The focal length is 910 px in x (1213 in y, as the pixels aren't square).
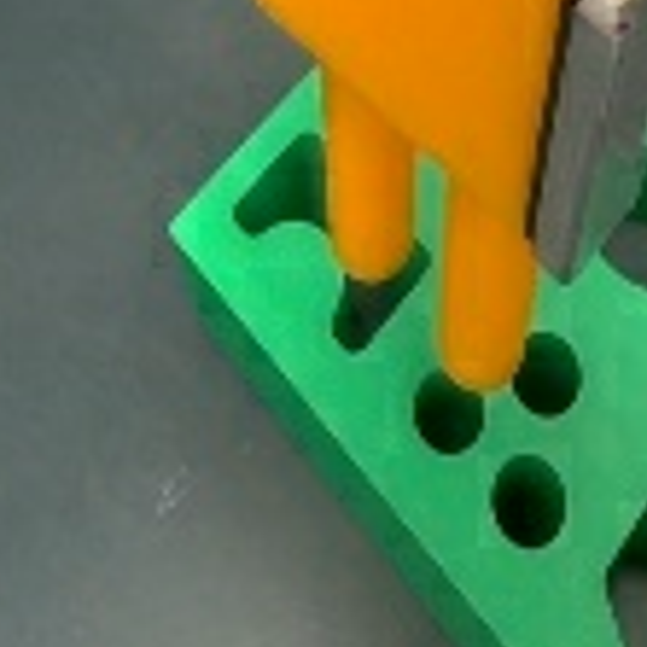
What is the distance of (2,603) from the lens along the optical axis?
32.8 centimetres

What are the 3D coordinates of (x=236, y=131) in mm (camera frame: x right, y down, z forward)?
(-37, -62, 389)

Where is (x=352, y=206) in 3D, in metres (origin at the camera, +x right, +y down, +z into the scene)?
(0.007, -0.019, 0.197)

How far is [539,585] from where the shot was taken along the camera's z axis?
0.861 ft

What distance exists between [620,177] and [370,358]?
171 millimetres

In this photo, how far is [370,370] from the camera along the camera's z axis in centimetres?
29.0

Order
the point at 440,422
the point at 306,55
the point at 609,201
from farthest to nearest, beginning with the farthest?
the point at 306,55 → the point at 440,422 → the point at 609,201

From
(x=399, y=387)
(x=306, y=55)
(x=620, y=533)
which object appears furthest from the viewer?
(x=306, y=55)

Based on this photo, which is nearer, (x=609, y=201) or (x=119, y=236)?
(x=609, y=201)

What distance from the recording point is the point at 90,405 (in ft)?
1.151

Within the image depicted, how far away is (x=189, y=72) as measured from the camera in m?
0.402

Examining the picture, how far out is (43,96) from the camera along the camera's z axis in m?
0.405

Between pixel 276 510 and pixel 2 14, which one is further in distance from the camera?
pixel 2 14

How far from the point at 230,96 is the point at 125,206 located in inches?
2.30

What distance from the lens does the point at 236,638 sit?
316mm

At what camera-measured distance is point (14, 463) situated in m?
0.345

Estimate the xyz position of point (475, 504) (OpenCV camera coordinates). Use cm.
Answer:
(4.5, 4.0, 27.2)

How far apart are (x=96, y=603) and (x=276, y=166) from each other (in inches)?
5.11

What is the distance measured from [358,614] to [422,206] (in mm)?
106

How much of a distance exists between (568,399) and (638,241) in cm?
7.4

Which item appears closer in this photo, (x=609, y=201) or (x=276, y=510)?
(x=609, y=201)

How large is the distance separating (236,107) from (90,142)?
6.4 centimetres

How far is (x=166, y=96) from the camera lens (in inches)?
15.72
